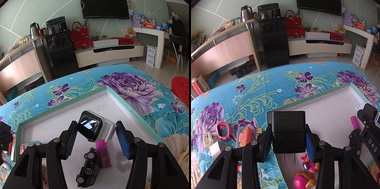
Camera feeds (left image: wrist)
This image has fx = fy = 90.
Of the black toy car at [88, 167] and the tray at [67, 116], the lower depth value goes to the black toy car.
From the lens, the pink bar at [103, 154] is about 5.0 in away.
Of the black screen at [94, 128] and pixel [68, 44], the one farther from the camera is pixel [68, 44].
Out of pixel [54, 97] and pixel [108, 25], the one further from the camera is pixel [108, 25].
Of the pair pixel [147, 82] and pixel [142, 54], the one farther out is pixel [142, 54].
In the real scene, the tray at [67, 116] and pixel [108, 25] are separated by 70.1 in, point to point.
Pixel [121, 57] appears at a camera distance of 54.9 in.
